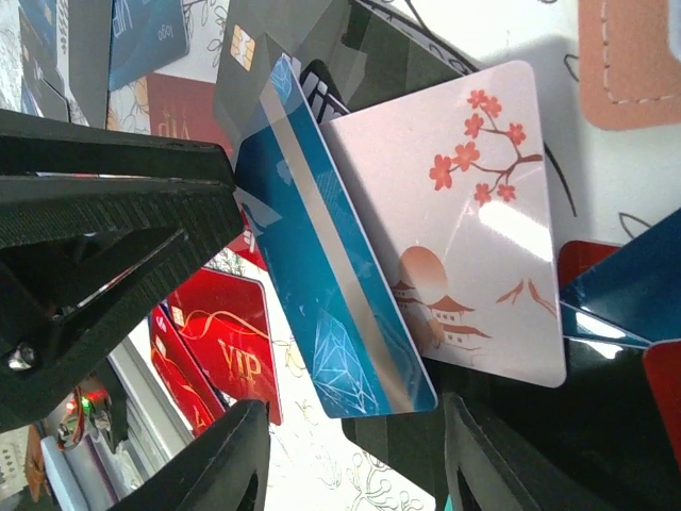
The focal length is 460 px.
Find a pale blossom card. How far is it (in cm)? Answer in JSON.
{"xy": [437, 153], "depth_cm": 8.6}
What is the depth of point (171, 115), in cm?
17.0
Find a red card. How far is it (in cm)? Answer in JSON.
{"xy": [218, 311], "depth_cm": 17.8}
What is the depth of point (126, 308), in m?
0.119
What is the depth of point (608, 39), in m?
0.062
